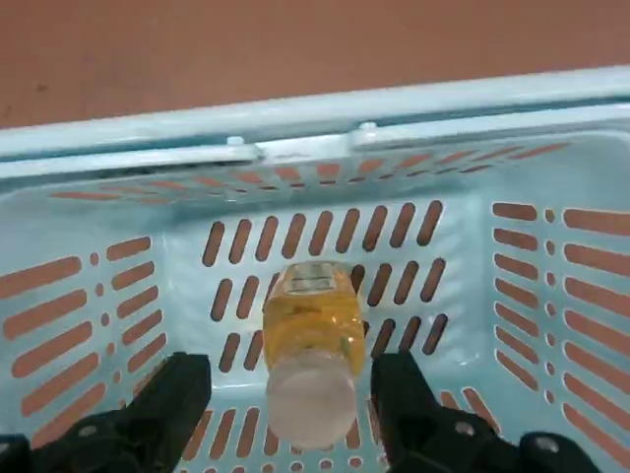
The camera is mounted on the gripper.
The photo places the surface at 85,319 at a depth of 0.216 metres.
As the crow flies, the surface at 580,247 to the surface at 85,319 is 0.276 metres.
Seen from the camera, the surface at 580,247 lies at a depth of 0.200 metres.
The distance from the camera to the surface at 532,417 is 0.250 metres.
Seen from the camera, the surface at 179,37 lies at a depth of 0.288 metres.
